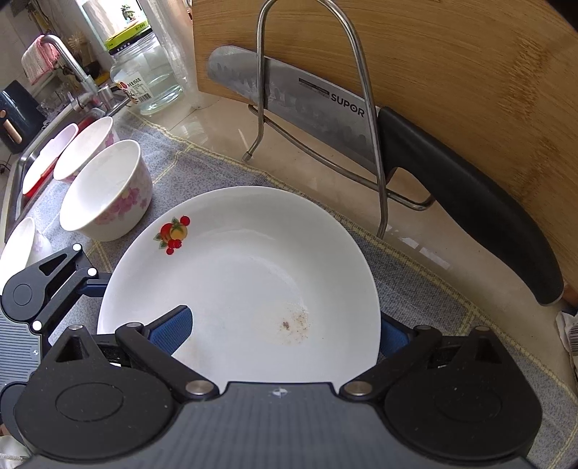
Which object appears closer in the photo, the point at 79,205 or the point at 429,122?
the point at 429,122

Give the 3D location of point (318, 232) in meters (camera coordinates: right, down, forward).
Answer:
(0.021, -0.008, 0.150)

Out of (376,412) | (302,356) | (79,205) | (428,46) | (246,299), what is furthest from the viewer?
(79,205)

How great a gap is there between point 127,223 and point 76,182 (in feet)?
0.31

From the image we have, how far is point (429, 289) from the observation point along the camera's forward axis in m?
0.15

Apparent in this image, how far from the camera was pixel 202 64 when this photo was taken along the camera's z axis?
8.19 inches

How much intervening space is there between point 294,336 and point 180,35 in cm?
33.0

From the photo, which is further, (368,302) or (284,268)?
(284,268)

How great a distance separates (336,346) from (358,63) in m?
0.13

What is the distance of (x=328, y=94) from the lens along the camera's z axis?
0.435 ft

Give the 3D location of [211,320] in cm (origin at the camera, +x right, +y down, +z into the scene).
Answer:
(-4.3, 4.7, 16.4)

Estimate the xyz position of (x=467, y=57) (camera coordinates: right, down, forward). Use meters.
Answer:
(0.084, -0.085, 0.078)

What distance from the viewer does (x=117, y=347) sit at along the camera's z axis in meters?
0.07

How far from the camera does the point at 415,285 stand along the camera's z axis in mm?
152

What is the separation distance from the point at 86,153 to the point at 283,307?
362mm

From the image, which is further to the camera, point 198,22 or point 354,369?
point 198,22

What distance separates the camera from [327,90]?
131mm

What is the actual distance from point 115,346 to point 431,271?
0.17 meters

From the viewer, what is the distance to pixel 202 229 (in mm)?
186

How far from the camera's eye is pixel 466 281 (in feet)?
0.48

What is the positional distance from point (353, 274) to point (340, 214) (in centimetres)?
6.3

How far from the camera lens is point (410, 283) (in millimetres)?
153

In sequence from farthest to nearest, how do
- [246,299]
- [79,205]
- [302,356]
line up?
[79,205] → [246,299] → [302,356]
